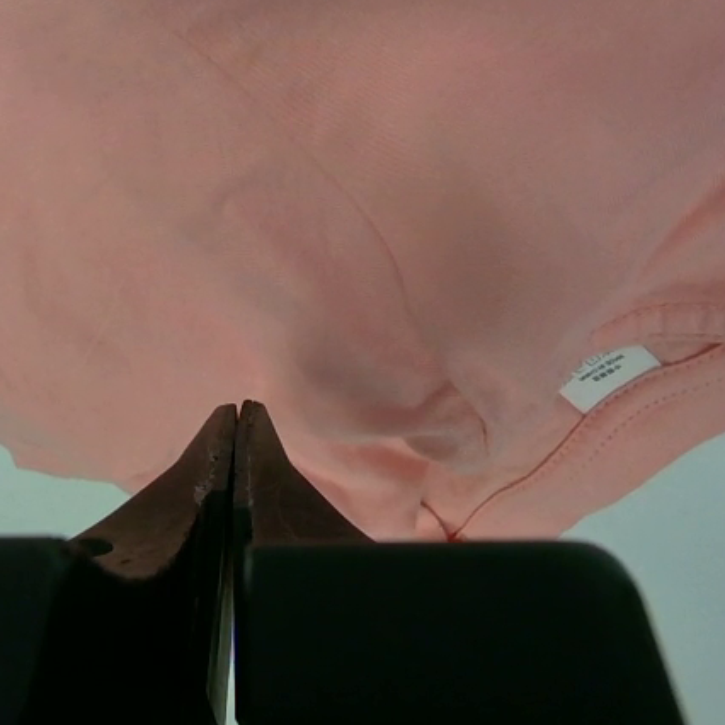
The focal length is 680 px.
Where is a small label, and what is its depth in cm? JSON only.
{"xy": [608, 371], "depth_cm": 17.2}
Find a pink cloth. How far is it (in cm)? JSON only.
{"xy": [94, 181], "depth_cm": 16.2}
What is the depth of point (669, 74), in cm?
11.7
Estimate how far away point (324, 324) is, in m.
0.163
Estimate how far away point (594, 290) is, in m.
0.138
